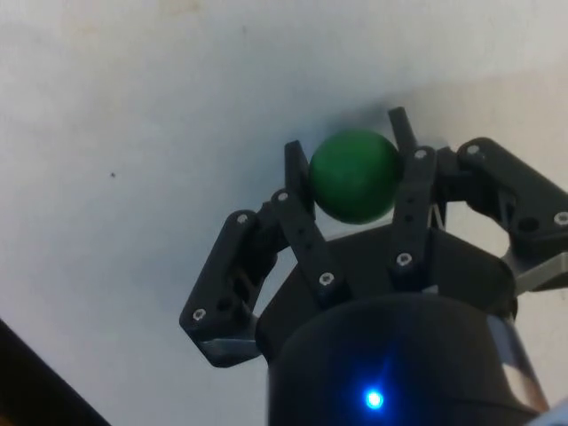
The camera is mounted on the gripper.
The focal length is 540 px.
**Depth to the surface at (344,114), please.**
27.3 cm

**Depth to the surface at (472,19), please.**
23.3 cm

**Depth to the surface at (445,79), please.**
25.4 cm

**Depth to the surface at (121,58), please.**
26.5 cm

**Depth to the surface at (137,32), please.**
25.5 cm

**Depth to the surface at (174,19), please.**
24.8 cm

